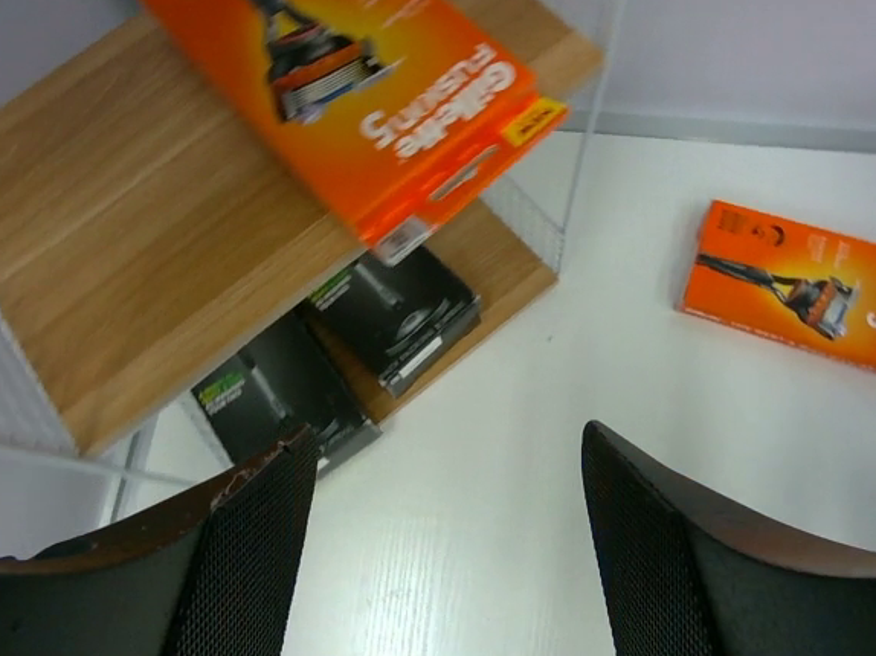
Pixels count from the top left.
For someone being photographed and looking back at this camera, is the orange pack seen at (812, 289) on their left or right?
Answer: left
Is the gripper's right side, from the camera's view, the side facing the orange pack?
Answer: yes
